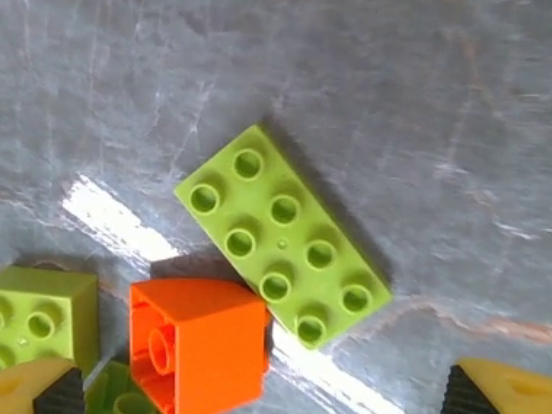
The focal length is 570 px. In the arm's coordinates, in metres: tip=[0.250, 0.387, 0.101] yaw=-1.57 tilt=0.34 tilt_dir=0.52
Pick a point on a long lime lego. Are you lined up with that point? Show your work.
Long lime lego: pixel (283, 235)
Where the gripper would land: (305, 256)
Offset right in the picture ≈ -0.006 m
Offset up in the picture ≈ 0.006 m
Picture right, in the arm's axes = (cos(yaw), sin(yaw)) = (cos(-1.57), sin(-1.57)) = (0.001, -1.000)
Picture up, in the arm's axes = (-sin(yaw), cos(yaw)) = (1.000, 0.001)
Move = offset right × picture right + offset up × picture up = -0.006 × (0.001, -1.000) + 0.006 × (1.000, 0.001) = (0.006, 0.006) m
New position = tip + move = (0.250, 0.387) + (0.006, 0.006) = (0.256, 0.393) m
Length of the move = √(0.006² + 0.006²) = 0.008 m
Lined up (within 0.02 m)? 0.008 < 0.02, so yes
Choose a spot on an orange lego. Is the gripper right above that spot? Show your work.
Orange lego: pixel (198, 352)
Where the gripper would land: (305, 256)
Offset right in the picture ≈ -0.027 m
Offset up in the picture ≈ -0.023 m
Picture right, in the arm's axes = (cos(yaw), sin(yaw)) = (cos(-1.57), sin(-1.57)) = (0.001, -1.000)
Picture up, in the arm's axes = (-sin(yaw), cos(yaw)) = (1.000, 0.001)
Move = offset right × picture right + offset up × picture up = -0.027 × (0.001, -1.000) + (-0.023) × (1.000, 0.001) = (-0.023, 0.027) m
New position = tip + move = (0.250, 0.387) + (-0.023, 0.027) = (0.227, 0.414) m
Length of the move = √((-0.023)² + 0.027²) = 0.035 m
Lined up (within 0.02 m)? 0.035 ≥ 0.02, so no
